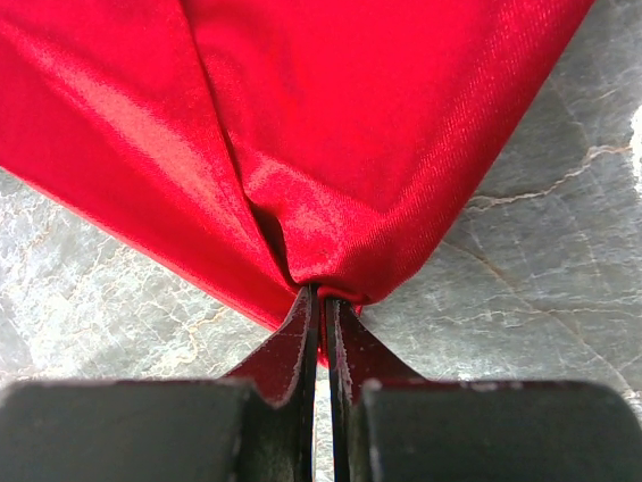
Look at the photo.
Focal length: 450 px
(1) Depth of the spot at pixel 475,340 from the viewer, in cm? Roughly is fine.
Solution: Approximately 14 cm
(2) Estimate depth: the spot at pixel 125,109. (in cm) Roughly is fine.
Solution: Approximately 15 cm
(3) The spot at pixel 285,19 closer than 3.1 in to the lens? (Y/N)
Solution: N
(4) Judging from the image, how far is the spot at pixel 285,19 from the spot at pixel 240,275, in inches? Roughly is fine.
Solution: Approximately 3 in
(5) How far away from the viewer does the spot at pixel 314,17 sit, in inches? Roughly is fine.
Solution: Approximately 5 in
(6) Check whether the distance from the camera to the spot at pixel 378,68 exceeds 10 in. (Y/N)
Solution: N
